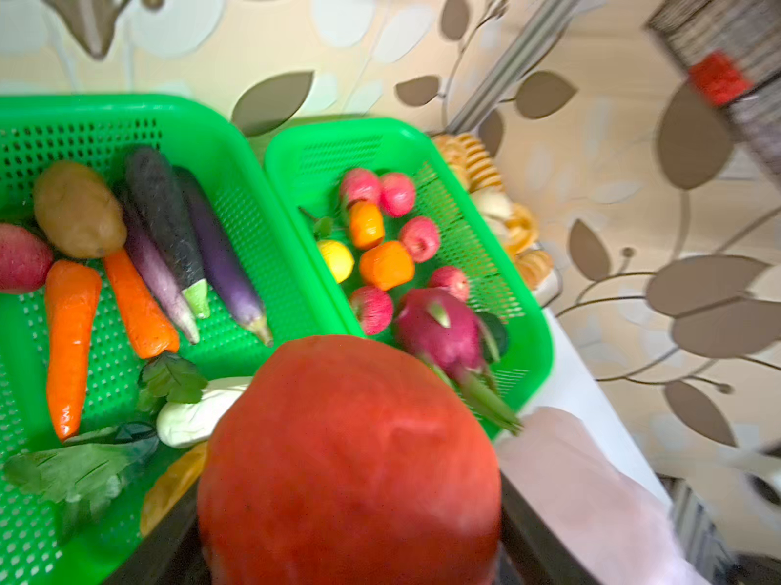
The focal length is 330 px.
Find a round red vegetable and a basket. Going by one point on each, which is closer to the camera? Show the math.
Round red vegetable: at (350, 480), depth: about 5.8 cm
Basket: at (311, 155), depth: about 39.5 cm
Depths: 5.8 < 39.5
Closer: round red vegetable
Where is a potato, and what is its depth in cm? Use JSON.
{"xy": [77, 208], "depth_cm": 26.4}
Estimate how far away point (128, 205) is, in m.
0.301
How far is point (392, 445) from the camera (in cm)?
6.2
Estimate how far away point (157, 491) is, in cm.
22.8
